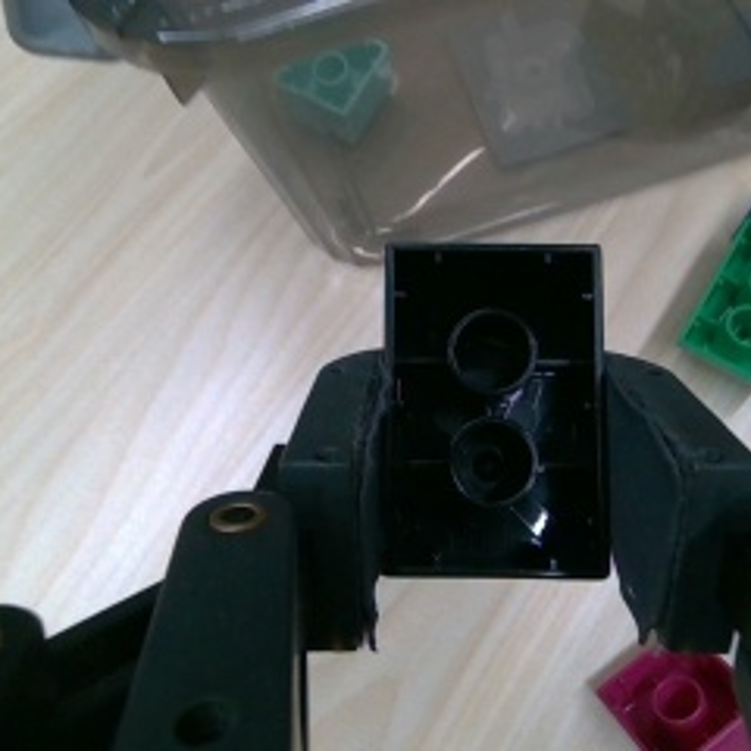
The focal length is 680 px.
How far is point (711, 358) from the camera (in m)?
0.201
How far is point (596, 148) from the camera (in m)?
0.209
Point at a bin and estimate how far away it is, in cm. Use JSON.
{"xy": [521, 142], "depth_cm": 19.2}
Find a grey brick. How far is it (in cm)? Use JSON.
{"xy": [536, 98], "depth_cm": 17.4}
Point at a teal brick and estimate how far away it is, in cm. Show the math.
Pixel: (336, 86)
Opposite edges: (295, 113), (389, 77)
Size in pixels = √((389 - 295)² + (113 - 77)²) = 101 px
True size ≈ 2.2 cm
Distance = focal length × true size / size in pixels = 680 × 2.2 / 101 = 14.8 cm
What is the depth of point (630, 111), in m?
0.193
